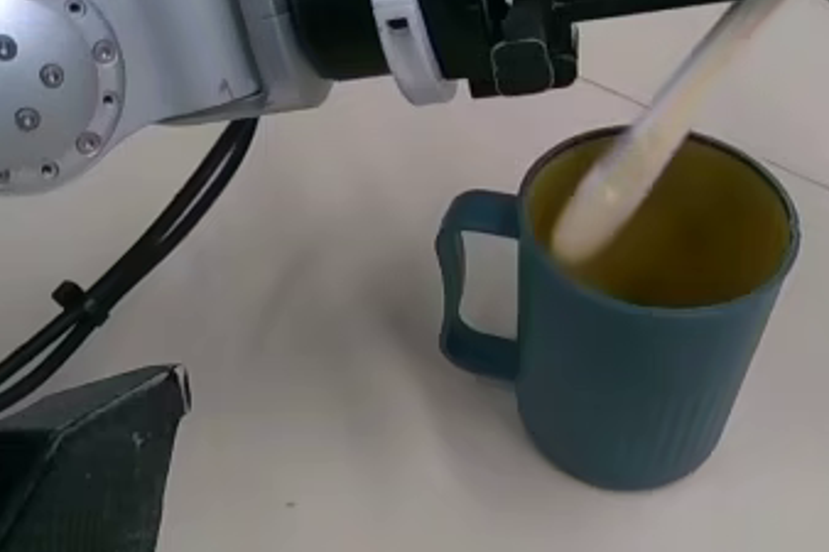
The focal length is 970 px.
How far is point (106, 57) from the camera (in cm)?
22.6
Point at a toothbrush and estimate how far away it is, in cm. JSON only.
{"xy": [619, 185], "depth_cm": 26.3}
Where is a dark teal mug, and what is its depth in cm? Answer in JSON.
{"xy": [629, 356], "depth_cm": 26.2}
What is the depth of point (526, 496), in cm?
31.3
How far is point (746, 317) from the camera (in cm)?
25.2
